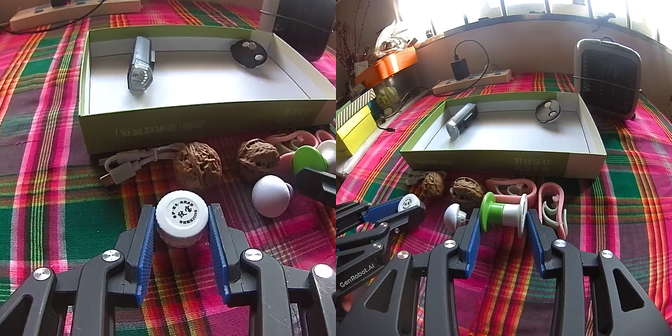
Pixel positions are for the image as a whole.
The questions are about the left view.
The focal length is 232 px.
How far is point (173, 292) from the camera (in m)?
0.104
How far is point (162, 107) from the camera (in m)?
0.137
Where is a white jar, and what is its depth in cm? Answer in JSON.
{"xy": [182, 222], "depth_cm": 10.9}
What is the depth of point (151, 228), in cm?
10.2
